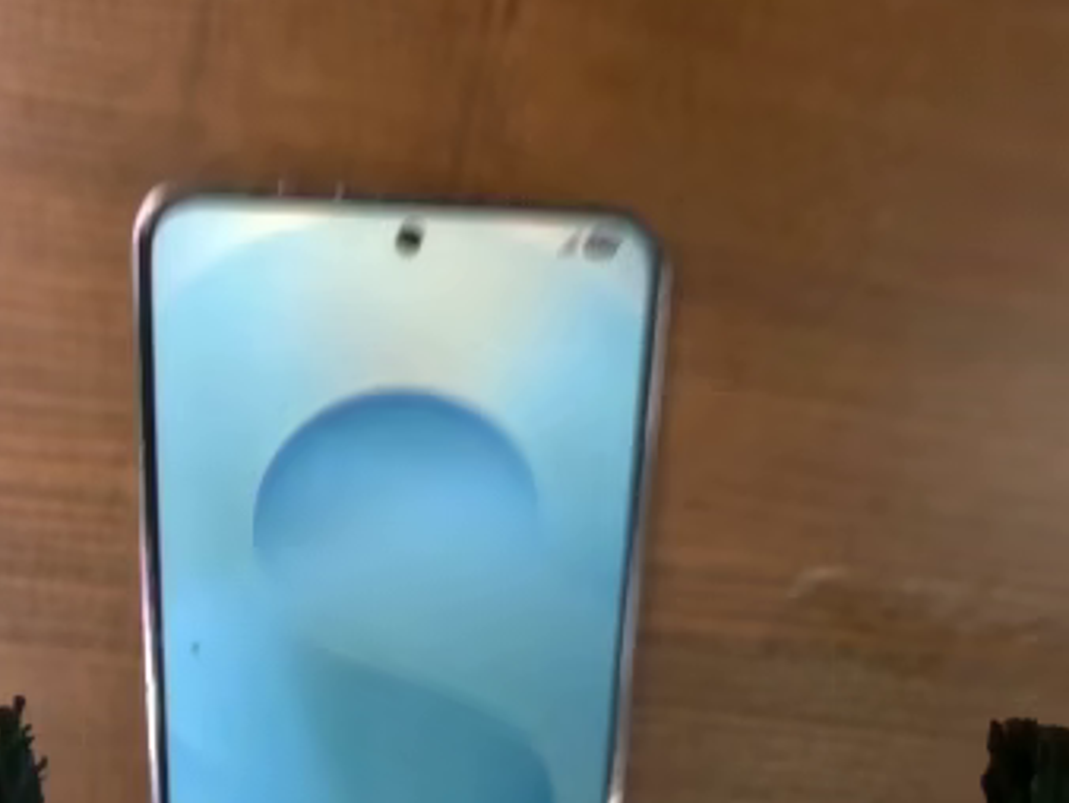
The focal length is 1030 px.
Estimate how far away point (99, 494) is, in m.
0.144
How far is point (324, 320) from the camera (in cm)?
14.3
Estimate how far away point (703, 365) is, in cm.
15.4
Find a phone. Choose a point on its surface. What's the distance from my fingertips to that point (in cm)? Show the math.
Where the fingertips would meet: at (523, 773), depth: about 9.5 cm
Phone: at (400, 349), depth: about 14.5 cm
Forward = object depth - fingertip depth = 14.5 - 9.5 = 5.0 cm
Right of the fingertips: about -1.8 cm
Down from the fingertips: about -4.2 cm
Distance = sqrt(forward^2 + right^2 + down^2) = sqrt(5.0^2 + (-1.8)^2 + (-4.2)^2) = 6.8 cm
